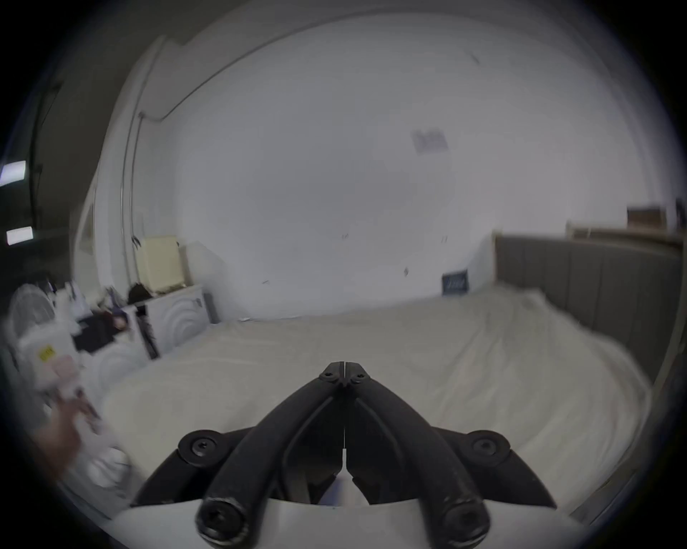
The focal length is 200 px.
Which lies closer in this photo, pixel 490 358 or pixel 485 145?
pixel 490 358

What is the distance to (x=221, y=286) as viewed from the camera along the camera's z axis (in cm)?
153.3

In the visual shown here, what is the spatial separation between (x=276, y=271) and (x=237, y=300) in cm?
46.1

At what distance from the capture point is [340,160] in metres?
1.199

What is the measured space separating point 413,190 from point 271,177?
3.250ft

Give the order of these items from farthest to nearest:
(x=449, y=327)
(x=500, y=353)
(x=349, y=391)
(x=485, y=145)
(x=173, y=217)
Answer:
1. (x=173, y=217)
2. (x=485, y=145)
3. (x=449, y=327)
4. (x=500, y=353)
5. (x=349, y=391)

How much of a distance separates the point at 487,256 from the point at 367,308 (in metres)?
0.875

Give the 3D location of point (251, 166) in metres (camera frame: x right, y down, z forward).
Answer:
(-0.712, -0.835, 1.324)

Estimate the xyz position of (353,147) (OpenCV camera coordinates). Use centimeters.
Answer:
(6.9, -83.8, 116.9)

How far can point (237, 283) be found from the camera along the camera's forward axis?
1490mm

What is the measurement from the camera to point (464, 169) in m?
1.051

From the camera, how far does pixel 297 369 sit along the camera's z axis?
68.0 centimetres

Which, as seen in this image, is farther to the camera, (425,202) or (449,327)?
(425,202)

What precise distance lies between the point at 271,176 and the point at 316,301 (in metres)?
0.965

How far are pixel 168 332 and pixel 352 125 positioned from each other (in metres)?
1.906

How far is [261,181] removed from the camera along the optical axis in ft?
4.351

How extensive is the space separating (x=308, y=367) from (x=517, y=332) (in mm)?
773

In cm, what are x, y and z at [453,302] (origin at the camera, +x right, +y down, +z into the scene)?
(61.2, 15.1, 101.3)

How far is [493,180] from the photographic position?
1014 mm

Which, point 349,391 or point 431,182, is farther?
point 431,182

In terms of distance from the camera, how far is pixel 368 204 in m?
1.213

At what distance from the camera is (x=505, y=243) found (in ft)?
2.831

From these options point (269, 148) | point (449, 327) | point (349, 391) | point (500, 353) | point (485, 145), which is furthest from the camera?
point (269, 148)
